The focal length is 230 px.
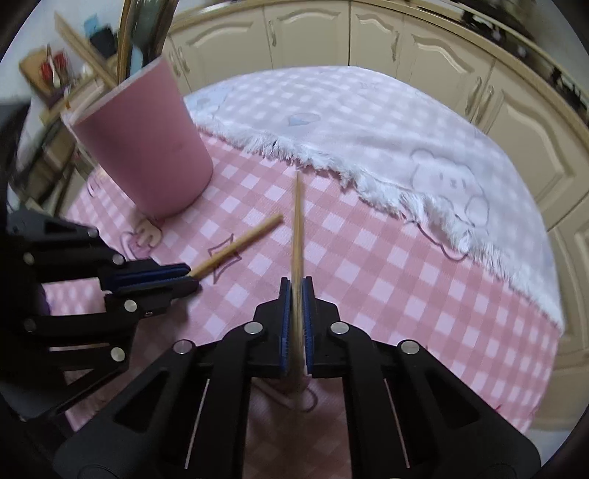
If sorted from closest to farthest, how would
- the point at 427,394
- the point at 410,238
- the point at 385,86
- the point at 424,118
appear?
1. the point at 427,394
2. the point at 410,238
3. the point at 424,118
4. the point at 385,86

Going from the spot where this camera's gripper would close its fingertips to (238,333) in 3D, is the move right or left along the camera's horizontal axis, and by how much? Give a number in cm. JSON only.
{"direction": "left", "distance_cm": 2.3}

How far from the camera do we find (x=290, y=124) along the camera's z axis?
198 mm

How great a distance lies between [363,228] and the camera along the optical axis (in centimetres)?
14.6

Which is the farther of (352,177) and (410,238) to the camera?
(352,177)

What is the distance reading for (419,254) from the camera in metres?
0.133

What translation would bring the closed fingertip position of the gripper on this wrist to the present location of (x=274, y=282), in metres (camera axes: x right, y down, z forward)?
(-0.014, -0.003, 0.006)

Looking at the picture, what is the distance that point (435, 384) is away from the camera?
0.049 m

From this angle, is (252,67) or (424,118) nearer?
(424,118)

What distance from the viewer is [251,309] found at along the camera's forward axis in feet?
0.419

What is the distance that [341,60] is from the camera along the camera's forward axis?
3.287 ft

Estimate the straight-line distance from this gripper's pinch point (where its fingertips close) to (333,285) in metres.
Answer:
0.021

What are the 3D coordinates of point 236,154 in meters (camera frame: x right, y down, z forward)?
(-0.053, -0.065, 0.191)

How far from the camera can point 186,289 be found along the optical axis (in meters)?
0.126

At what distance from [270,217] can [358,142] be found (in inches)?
3.91

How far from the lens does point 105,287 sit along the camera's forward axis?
8.8cm

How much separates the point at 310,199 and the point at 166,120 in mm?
113

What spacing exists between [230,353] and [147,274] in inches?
3.14

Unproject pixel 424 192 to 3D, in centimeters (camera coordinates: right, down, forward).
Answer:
(9.4, -2.6, 14.7)

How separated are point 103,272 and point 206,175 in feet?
0.368

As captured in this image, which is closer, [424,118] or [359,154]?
[359,154]

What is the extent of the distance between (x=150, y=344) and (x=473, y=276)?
9.01 inches

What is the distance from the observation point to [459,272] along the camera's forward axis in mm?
123

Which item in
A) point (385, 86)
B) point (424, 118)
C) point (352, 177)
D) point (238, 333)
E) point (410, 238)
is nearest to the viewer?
point (238, 333)

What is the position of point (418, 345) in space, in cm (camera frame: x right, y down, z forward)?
(4.4, 4.3, 6.5)

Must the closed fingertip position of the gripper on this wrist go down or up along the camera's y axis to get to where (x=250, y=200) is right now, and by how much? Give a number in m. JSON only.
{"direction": "up", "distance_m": 0.056}

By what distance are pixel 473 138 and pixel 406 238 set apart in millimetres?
164
